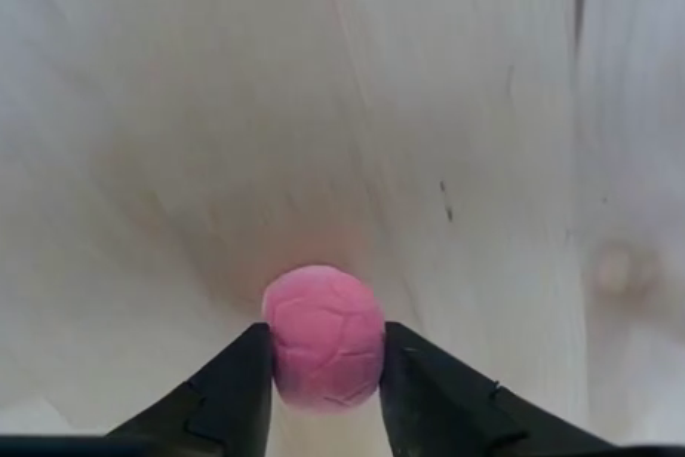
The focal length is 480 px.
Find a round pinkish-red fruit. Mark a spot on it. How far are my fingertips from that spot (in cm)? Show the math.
Where the fingertips would meet: pixel (327, 344), depth: about 11.0 cm
Round pinkish-red fruit: pixel (323, 315), depth: about 9.8 cm
Ahead = object depth - fingertip depth = 9.8 - 11.0 = -1.2 cm
Right of the fingertips: about -0.2 cm
Down from the fingertips: about -0.8 cm
Straight-line distance = sqrt(ahead^2 + right^2 + down^2) = sqrt((-1.2)^2 + (-0.2)^2 + (-0.8)^2) = 1.5 cm
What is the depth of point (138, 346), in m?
0.113
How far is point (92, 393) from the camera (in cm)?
11.6
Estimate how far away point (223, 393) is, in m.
0.070
